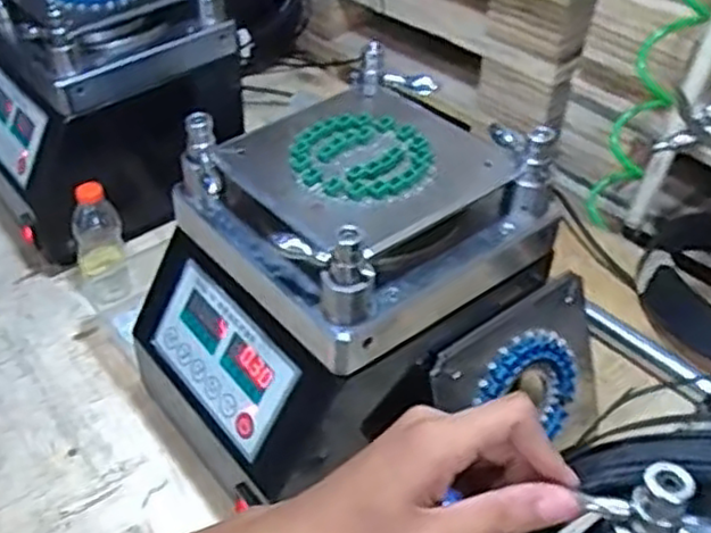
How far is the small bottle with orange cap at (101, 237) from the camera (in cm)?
84.3
